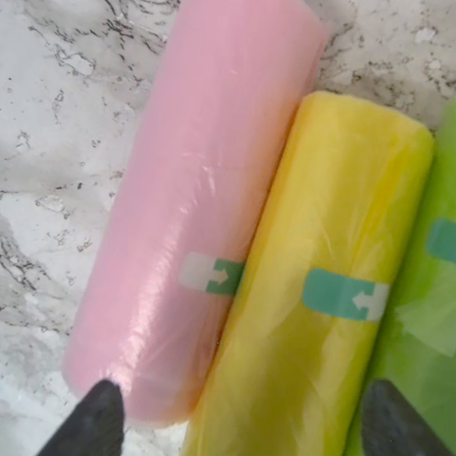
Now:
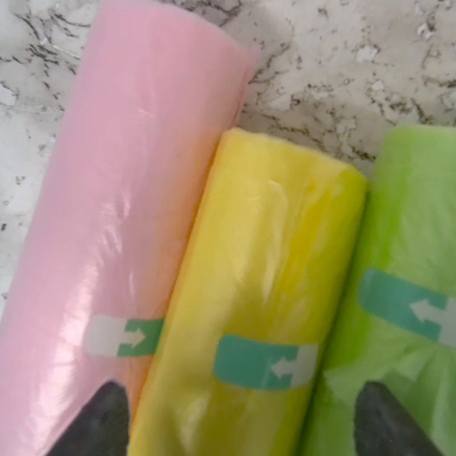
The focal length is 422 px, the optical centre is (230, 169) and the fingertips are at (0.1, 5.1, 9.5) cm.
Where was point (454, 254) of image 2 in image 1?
out of view
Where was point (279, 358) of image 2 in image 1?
[359, 292]
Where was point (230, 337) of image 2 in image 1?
[317, 270]
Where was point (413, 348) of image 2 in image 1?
out of view
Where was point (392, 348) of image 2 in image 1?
out of view
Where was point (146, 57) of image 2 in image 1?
[239, 26]
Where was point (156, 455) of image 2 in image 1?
[244, 372]
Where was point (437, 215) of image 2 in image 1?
out of view
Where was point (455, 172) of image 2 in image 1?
out of view
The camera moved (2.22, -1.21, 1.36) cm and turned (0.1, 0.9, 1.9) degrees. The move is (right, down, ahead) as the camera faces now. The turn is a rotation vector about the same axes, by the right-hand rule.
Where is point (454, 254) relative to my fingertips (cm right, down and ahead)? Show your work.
Same point in image 1: out of view, so can't triangulate
Depth by eye ≈ 9.7 cm
Right of the camera ≈ 5.1 cm
Down from the camera ≈ 1.8 cm
From the fingertips = (right, down, depth) − fingertips = (5.1, 1.8, 9.7) − (0.1, 5.1, 9.5) = (5.0, -3.3, 0.2) cm
Between the fingers? no
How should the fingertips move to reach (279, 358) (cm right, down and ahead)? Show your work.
Same point in image 1: (359, 292)
Lens distortion: small
With the camera's turn undone = (359, 292) rotated by (-0.1, -0.9, -1.9) degrees = (356, 288)
Shift in x = 356 − 279 = 77 px
Pixels from centre = 356 − 230 = 126 px
Depth = (focal length × move right − pixels from centre × move ahead) ÷ shift = (422 × 2.22 − 126 × 1.36) ÷ 77 = (936.84 − 171.36) ÷ 77 = 765.48 ÷ 77 = 9.9 cm
Right of the camera ≈ 1.2 cm
Down from the camera ≈ 4.2 cm
From the fingertips = (right, down, depth) − fingertips = (1.2, 4.2, 9.9) − (0.1, 5.1, 9.5) = (1.1, -0.9, 0.4) cm
Between the fingers? maybe
